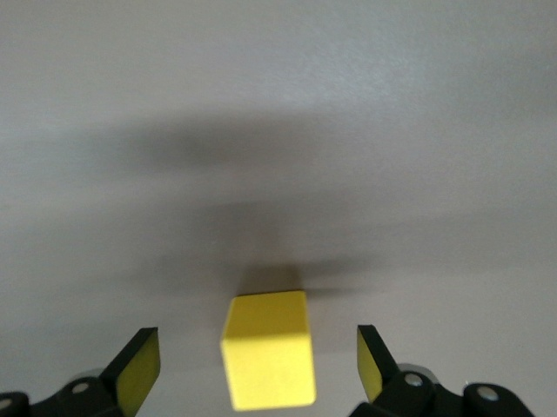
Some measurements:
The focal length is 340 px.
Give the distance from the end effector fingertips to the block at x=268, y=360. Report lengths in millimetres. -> about 29 mm
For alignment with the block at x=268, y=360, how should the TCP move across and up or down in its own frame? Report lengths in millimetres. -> right by 4 mm, down by 24 mm
